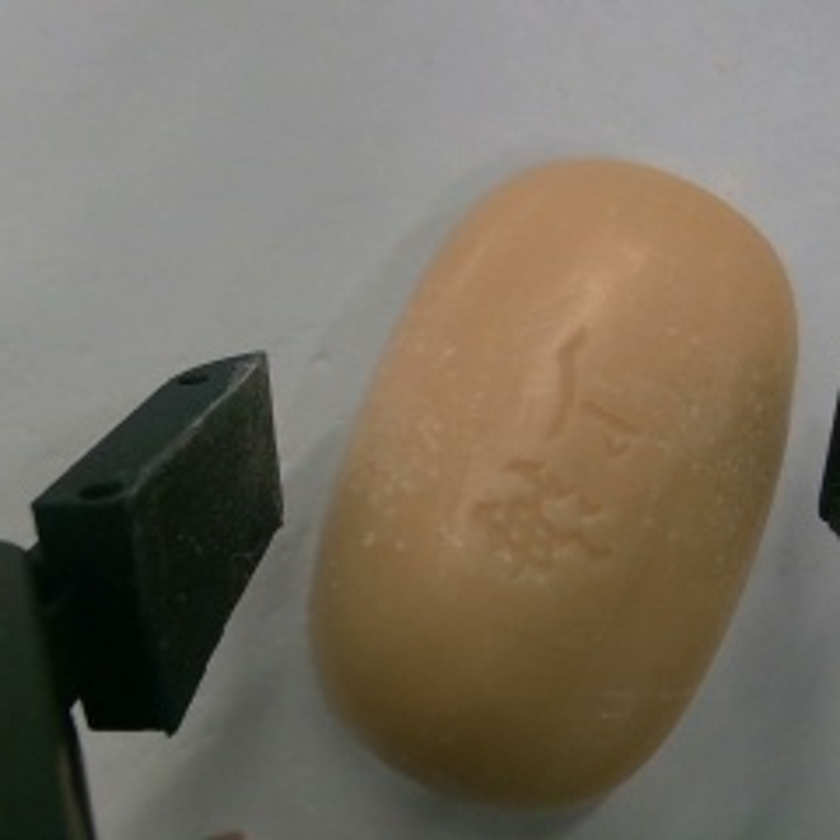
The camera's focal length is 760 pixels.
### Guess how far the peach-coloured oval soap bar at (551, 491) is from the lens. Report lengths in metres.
around 0.096 metres

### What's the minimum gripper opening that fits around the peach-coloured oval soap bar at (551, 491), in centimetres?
around 5.6 centimetres

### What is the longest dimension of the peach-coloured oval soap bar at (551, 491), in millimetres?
around 90 millimetres

